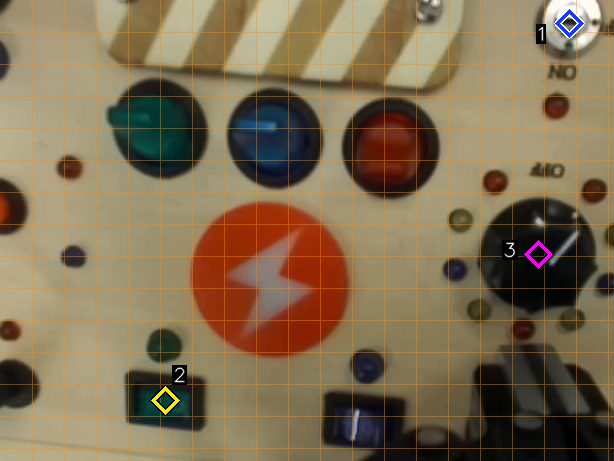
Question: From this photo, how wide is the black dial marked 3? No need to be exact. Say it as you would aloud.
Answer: twenty-five millimetres

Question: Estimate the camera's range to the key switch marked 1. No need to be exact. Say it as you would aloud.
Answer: one hundred forty-six millimetres

